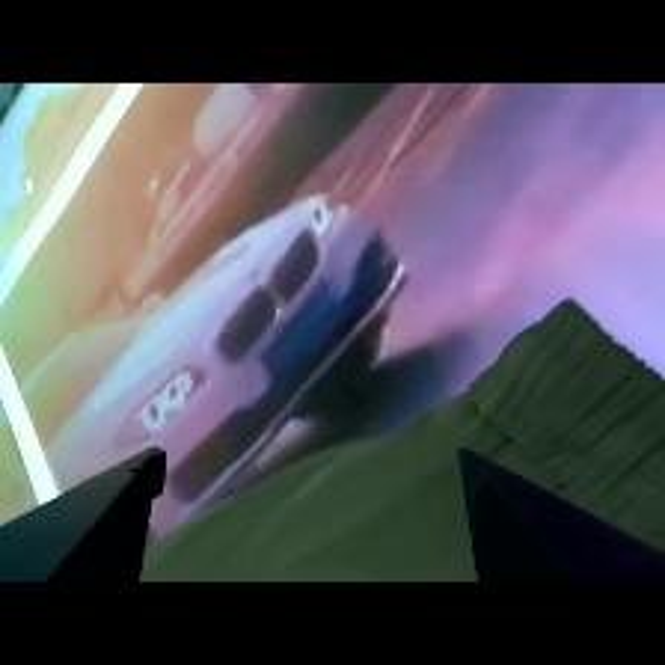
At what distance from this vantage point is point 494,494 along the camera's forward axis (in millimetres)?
141

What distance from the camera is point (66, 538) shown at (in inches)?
4.60

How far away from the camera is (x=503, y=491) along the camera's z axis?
139 millimetres

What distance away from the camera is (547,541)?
0.119 metres

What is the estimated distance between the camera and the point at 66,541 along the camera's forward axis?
11.6cm

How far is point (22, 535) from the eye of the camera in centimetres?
11.7

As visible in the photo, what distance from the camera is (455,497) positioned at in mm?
284
